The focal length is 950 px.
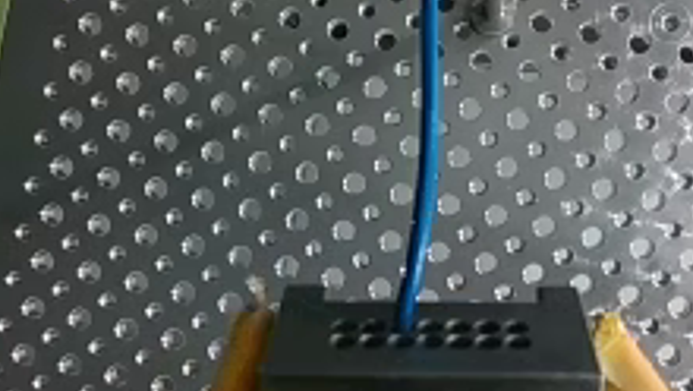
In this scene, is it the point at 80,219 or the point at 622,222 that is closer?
the point at 622,222

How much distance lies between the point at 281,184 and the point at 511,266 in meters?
0.100

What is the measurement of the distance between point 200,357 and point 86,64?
0.426ft

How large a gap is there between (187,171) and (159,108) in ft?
0.093

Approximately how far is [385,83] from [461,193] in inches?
2.15

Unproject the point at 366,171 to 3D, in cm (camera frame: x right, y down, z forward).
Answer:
(0.8, -1.0, 38.9)

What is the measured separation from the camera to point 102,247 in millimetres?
403

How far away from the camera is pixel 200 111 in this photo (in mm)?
397

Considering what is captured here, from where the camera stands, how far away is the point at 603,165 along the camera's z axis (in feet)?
1.236

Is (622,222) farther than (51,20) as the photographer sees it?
No

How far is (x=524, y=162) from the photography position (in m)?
0.381

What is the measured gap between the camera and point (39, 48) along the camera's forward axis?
0.404 metres

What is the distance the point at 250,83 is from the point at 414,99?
6.8cm

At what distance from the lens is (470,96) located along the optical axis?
0.383m

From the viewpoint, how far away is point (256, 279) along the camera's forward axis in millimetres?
396

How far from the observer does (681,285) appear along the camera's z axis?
37.4 cm

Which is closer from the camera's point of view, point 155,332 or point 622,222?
point 622,222

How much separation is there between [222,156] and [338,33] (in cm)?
7.0

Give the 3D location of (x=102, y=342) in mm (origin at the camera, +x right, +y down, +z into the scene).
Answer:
(-102, 61, 405)

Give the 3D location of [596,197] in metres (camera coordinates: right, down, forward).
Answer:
(0.101, 0.001, 0.378)

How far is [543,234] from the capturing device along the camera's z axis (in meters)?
0.381
